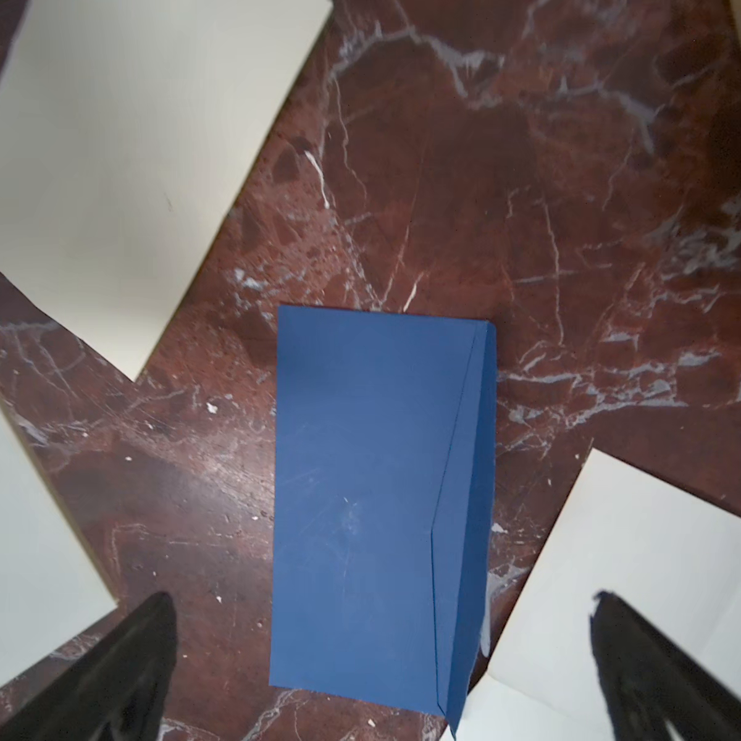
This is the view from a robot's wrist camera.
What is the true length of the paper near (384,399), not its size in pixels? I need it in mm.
219
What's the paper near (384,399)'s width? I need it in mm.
123
